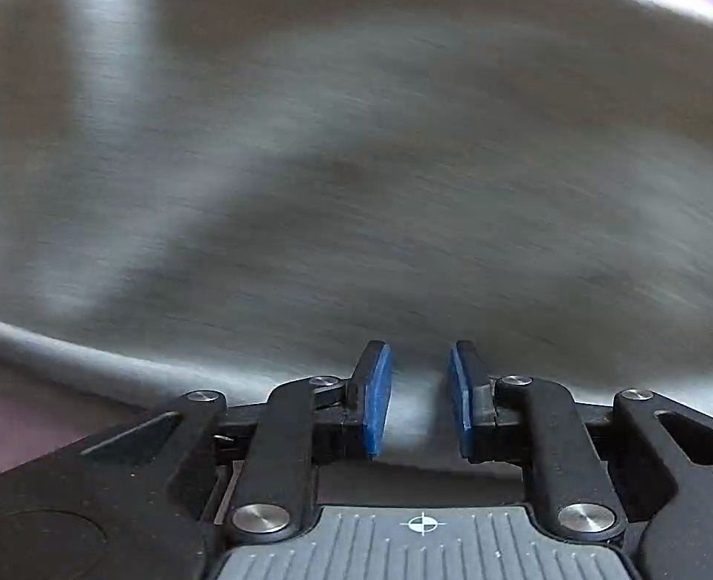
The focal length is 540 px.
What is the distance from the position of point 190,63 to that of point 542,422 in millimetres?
190

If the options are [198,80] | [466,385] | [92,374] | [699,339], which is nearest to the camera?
[466,385]

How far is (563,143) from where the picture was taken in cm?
16.7

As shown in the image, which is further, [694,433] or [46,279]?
[46,279]

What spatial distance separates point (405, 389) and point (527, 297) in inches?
1.89

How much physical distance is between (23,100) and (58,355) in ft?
0.42

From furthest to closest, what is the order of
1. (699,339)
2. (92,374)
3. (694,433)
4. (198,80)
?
(198,80) > (92,374) > (699,339) > (694,433)

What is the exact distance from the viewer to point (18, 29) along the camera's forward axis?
0.713 feet

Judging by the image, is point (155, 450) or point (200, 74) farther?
point (200, 74)

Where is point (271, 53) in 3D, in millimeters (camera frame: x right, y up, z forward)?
(-35, 90, 196)

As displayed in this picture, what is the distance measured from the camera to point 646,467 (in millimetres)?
68

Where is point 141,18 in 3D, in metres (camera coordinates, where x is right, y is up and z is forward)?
(-0.098, 0.114, 0.205)

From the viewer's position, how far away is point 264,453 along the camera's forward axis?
7.5 centimetres

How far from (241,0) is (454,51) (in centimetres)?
9.1

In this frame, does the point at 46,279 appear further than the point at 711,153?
Yes

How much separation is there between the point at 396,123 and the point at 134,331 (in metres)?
0.12

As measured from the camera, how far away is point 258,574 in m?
0.05

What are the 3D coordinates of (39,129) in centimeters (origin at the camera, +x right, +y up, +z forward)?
(-14.7, 6.7, 21.2)

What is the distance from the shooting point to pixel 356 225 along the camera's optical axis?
0.18m

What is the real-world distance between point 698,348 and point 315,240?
0.410ft

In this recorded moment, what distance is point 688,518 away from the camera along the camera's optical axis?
5.2 centimetres

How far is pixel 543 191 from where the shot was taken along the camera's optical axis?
0.543 ft

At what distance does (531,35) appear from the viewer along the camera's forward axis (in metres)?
0.17
